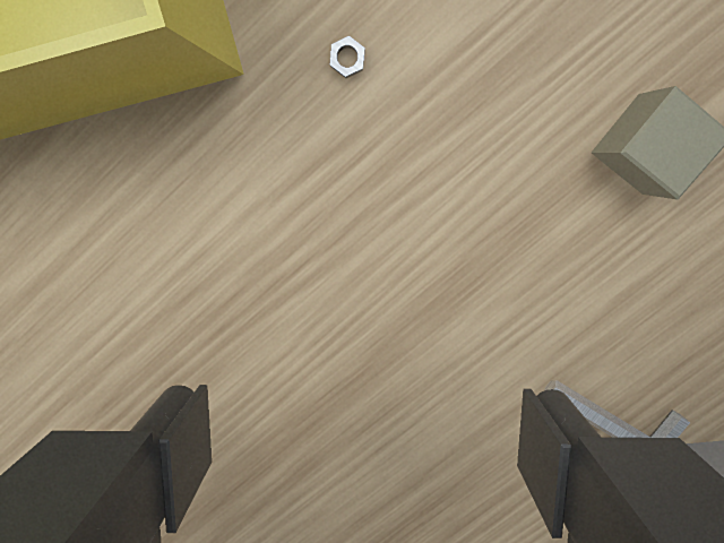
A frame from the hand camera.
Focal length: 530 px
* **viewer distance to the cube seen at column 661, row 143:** 189 mm
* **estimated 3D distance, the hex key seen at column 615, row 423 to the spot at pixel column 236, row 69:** 220 mm
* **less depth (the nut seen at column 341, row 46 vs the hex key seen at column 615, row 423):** the nut
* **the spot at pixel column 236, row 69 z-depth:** 202 mm
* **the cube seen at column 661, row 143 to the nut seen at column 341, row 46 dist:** 124 mm
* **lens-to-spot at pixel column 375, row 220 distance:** 225 mm
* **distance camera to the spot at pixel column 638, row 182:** 209 mm
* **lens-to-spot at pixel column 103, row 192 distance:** 225 mm
